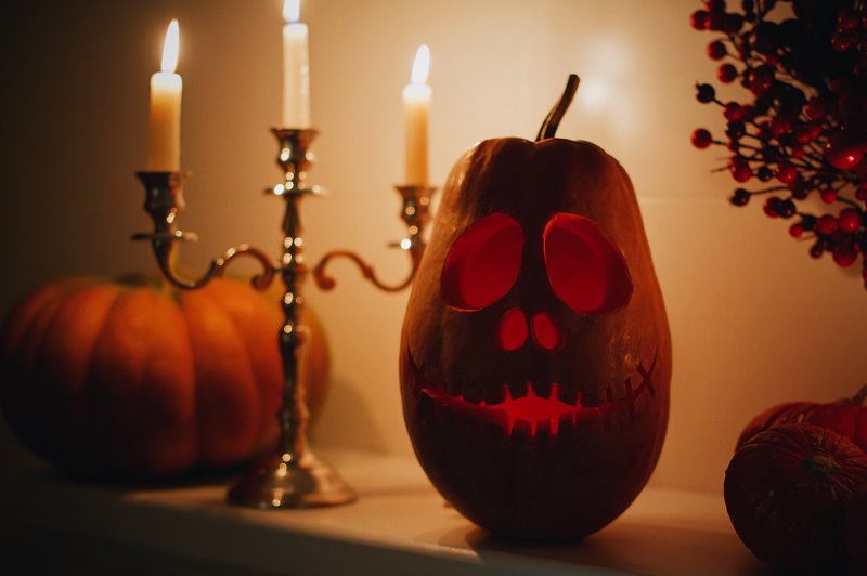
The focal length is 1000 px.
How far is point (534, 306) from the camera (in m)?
0.755
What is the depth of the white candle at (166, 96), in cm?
89.6
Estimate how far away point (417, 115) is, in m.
0.967
